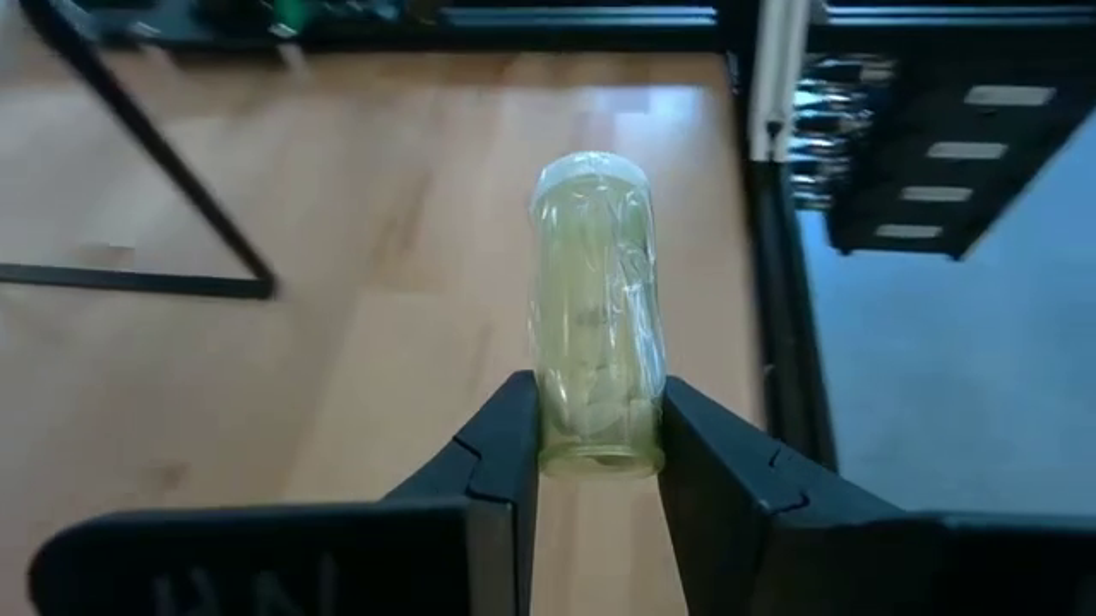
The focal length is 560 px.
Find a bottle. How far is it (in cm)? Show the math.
Position in the image: (595, 319)
Opposite edges: (529, 320), (657, 311)
Size in pixels = √((657 − 529)² + (320 − 311)²) = 128 px
Actual size ≈ 2.6 cm
Distance from the camera = focal length × actual size ÷ size in pixels = 560 × 2.6 ÷ 128 = 11.4 cm
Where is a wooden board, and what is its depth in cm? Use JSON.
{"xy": [189, 401], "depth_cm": 24.8}
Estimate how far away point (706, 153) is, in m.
0.321
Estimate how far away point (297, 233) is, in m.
0.303
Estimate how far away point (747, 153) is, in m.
0.320
